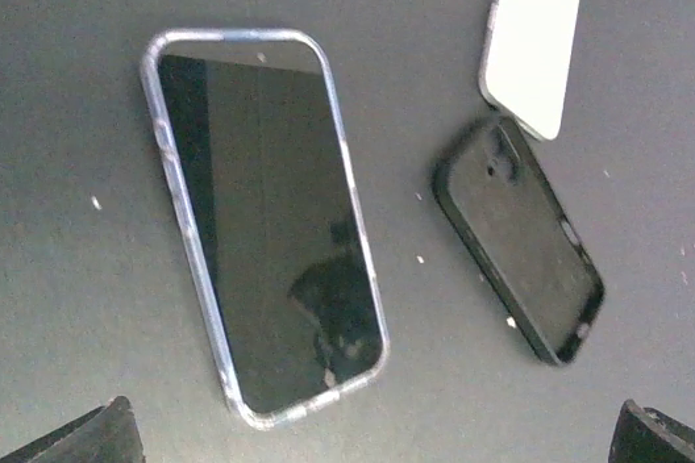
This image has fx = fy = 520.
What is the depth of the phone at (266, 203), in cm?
20.5
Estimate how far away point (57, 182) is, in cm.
16.8
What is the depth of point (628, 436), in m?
0.089
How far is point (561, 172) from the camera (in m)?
0.342
